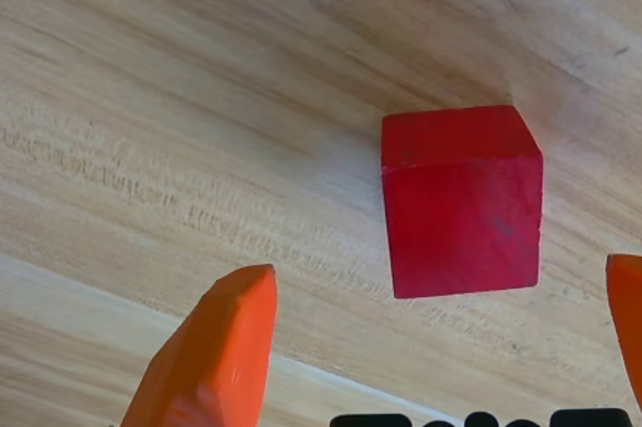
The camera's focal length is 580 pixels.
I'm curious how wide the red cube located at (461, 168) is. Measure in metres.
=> approximately 0.039 metres
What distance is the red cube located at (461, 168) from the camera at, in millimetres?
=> approximately 140 millimetres
